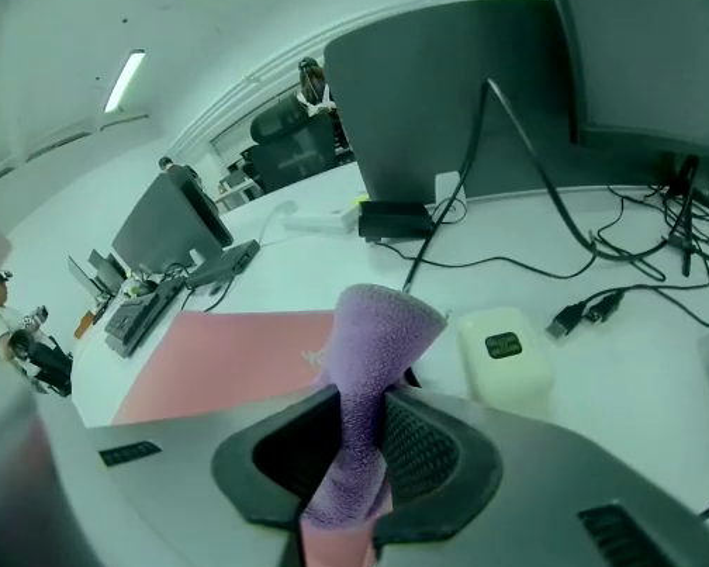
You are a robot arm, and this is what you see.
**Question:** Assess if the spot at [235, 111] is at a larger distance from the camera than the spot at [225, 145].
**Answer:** No

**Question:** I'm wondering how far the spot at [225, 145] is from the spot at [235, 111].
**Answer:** Around 0.89 meters

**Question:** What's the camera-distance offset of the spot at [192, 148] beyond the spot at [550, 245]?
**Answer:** Around 3.08 meters

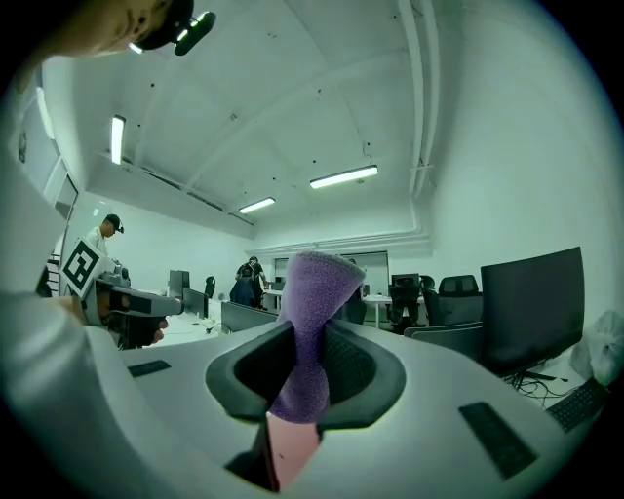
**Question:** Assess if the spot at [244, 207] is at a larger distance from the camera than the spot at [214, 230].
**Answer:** No

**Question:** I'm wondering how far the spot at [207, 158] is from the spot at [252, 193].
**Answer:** Around 1.57 meters

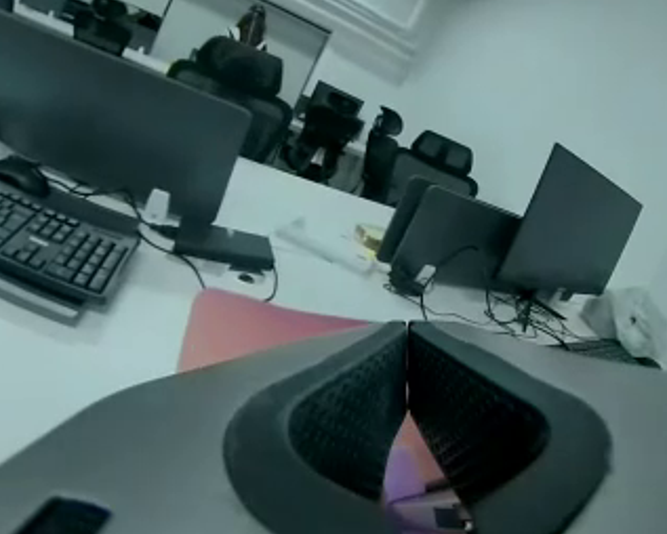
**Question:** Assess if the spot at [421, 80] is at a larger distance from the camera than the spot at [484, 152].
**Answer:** Yes

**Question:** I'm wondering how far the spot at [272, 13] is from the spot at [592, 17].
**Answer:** Around 3.13 meters

